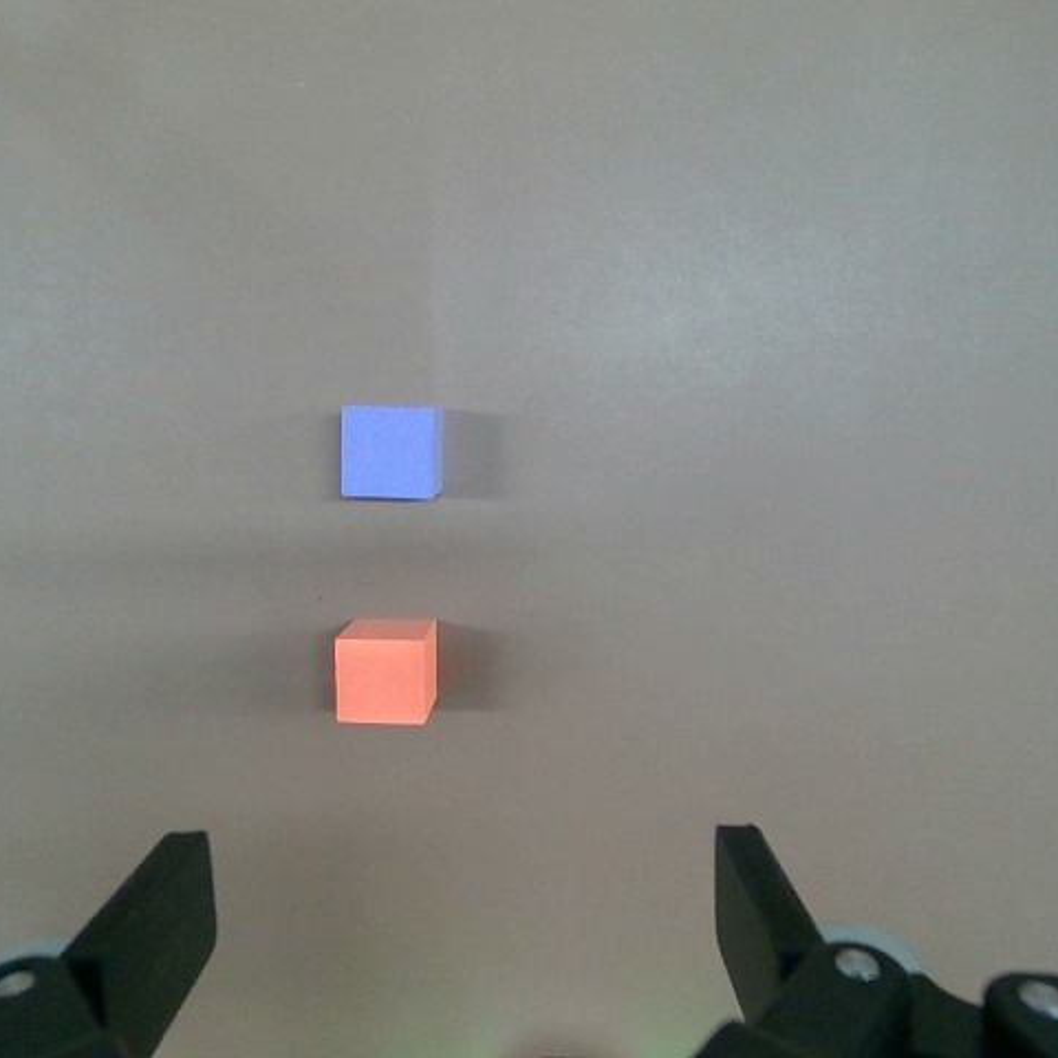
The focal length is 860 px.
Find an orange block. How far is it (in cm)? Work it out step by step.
Position in the image: (386, 671)
Edges: (333, 672), (437, 672)
Span in the image = 437 - 333 = 104 px
Actual span ≈ 7.1 cm
Distance from the camera = focal length × actual span / span in the image = 860 × 7.1 / 104 = 58.7 cm
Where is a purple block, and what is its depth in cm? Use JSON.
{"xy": [391, 450], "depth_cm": 56.1}
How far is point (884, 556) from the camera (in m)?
0.62
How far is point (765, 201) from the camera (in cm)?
58.3
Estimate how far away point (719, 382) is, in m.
0.60
